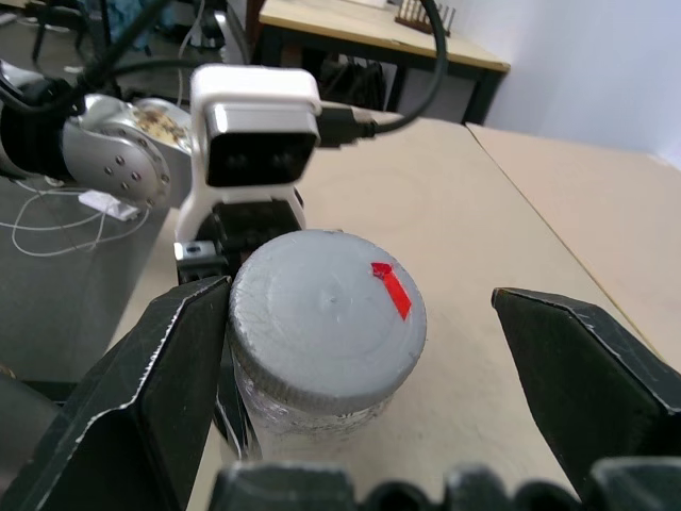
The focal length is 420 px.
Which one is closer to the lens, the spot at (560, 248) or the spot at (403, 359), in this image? the spot at (403, 359)
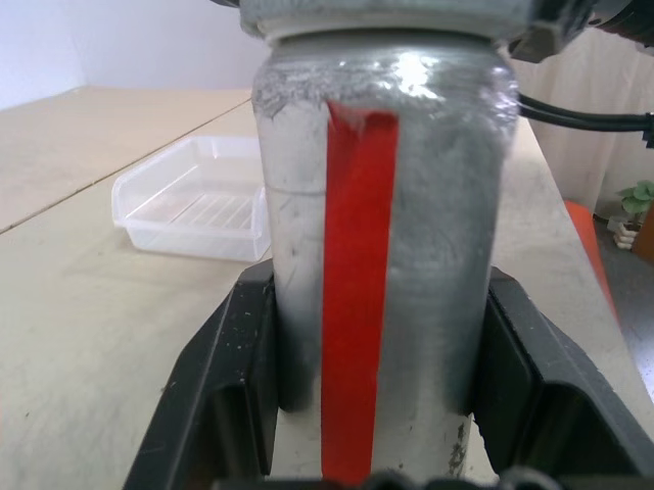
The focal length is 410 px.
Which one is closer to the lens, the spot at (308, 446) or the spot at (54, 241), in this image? the spot at (308, 446)
